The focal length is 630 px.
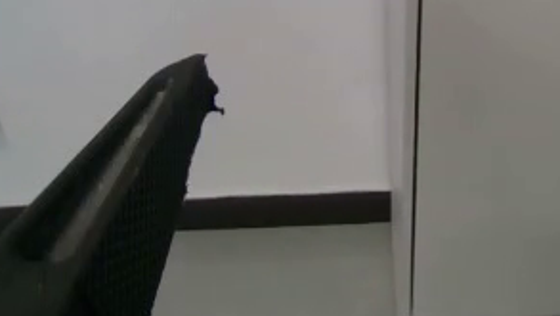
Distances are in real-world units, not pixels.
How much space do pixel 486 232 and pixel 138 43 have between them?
0.419 meters

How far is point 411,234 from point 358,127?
9.80 inches

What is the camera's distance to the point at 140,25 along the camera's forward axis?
69.1cm

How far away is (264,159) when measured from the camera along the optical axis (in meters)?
0.813

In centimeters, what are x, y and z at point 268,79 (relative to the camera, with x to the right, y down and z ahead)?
(-1.1, -9.1, 72.4)

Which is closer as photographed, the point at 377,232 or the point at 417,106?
the point at 417,106

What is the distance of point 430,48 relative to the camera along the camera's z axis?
39.7cm

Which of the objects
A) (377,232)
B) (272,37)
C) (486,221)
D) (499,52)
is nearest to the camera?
(499,52)

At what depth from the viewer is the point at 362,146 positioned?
785mm

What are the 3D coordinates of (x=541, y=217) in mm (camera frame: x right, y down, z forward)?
(230, 53, 524)

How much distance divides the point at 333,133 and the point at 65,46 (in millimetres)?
313

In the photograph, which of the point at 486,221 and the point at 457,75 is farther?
the point at 486,221

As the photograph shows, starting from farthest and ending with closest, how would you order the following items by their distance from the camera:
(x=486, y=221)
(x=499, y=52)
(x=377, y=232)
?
1. (x=377, y=232)
2. (x=486, y=221)
3. (x=499, y=52)

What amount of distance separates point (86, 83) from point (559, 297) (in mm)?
567

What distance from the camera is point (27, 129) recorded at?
0.802 m

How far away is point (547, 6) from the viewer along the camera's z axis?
371 millimetres

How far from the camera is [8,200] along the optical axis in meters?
0.884

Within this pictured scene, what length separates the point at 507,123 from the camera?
44.3cm

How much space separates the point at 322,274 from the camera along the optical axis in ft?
2.733

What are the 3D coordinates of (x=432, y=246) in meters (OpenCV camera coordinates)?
(0.138, 0.079, 0.553)

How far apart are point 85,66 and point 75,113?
0.073m

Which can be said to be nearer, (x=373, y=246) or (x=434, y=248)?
(x=434, y=248)

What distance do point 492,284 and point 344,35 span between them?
30.3cm
